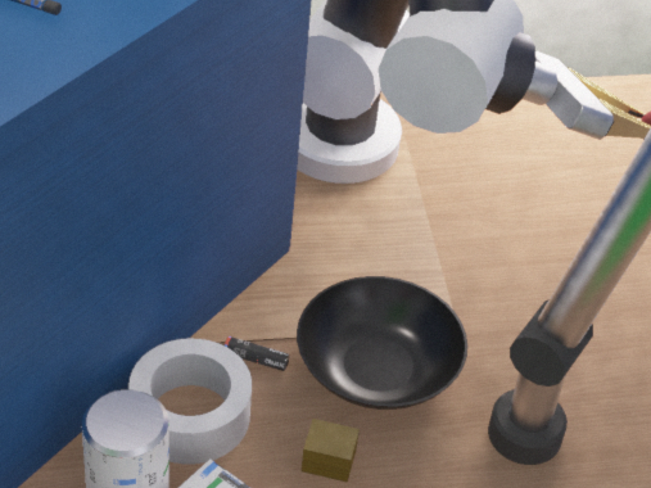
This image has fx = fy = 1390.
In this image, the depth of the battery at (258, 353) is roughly 4.6ft.
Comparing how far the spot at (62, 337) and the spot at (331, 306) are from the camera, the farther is the spot at (331, 306).
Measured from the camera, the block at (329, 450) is 4.3ft away.
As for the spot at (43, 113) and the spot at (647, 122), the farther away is the spot at (647, 122).
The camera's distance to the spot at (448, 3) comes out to 4.3ft.
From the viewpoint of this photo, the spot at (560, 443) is 4.4ft away.
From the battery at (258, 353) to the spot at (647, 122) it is 1.6ft.
